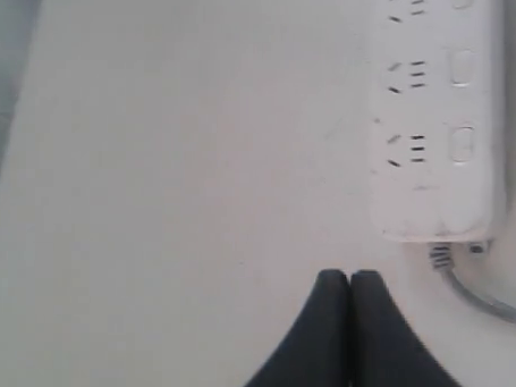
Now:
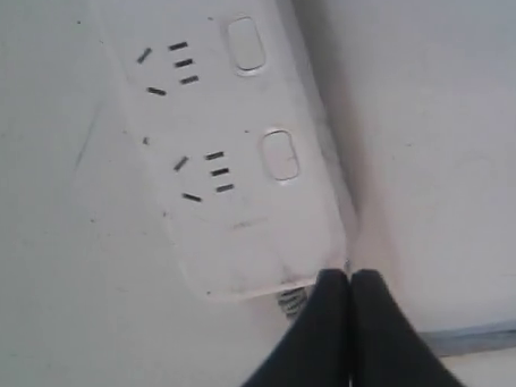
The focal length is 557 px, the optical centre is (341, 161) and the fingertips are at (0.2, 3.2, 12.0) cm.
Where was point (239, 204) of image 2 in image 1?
[423, 173]
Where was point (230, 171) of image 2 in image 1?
[424, 149]
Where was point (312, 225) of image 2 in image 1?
[470, 197]
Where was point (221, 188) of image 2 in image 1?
[414, 160]
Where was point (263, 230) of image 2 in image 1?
[434, 194]
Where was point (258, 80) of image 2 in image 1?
[463, 90]
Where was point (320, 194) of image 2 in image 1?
[482, 176]
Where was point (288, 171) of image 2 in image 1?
[464, 156]
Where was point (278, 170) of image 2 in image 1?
[457, 154]
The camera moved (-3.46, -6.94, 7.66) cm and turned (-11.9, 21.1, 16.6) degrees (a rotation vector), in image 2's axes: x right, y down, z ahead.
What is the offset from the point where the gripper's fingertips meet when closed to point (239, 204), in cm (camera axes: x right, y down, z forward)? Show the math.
In image 1: (423, 173)
Lens distortion: small
With the camera's turn undone = (423, 173) rotated by (11.9, -21.1, -16.6) degrees = (200, 61)
Shift in y = 61 - 204 = -143 px
Pixels from centre = 61 - 161 = -100 px
Depth = (focal length * move down - pixels from centre * move ahead) / shift = (557 * (-6.94) - (-100) * 7.66) / (-143) = (-3865.58 - (-766)) / (-143) = -3099.58 / (-143) = 21.7 cm
Right of the camera = (x - centre x) * depth / focal length = (239 - 341) * 21.7 / 557 = -4.0 cm
Down from the camera = (y - centre y) * depth / focal length = (204 - 161) * 21.7 / 557 = 1.7 cm
Offset = (right, down, depth) - fingertips = (-4.0, 1.7, 21.7) - (0.2, 3.2, 12.0) = (-4.2, -1.5, 9.7) cm
Is that point where the fingertips would close? no
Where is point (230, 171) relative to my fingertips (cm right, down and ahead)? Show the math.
In image 1: (424, 149)
Lens distortion: small
With the camera's turn undone = (424, 149) rotated by (11.9, -21.1, -16.6) degrees = (193, 36)
Shift in y = 36 - 171 = -135 px
Pixels from centre = 36 - 161 = -125 px
Depth = (focal length * move down - pixels from centre * move ahead) / shift = (557 * (-6.94) - (-125) * 7.66) / (-135) = (-3865.58 - (-957.5)) / (-135) = -2908.08 / (-135) = 21.5 cm
Right of the camera = (x - centre x) * depth / focal length = (230 - 341) * 21.5 / 557 = -4.3 cm
Down from the camera = (y - centre y) * depth / focal length = (171 - 161) * 21.5 / 557 = 0.4 cm
Offset = (right, down, depth) - fingertips = (-4.3, 0.4, 21.5) - (0.2, 3.2, 12.0) = (-4.5, -2.8, 9.5) cm
Is that point where the fingertips would close? no
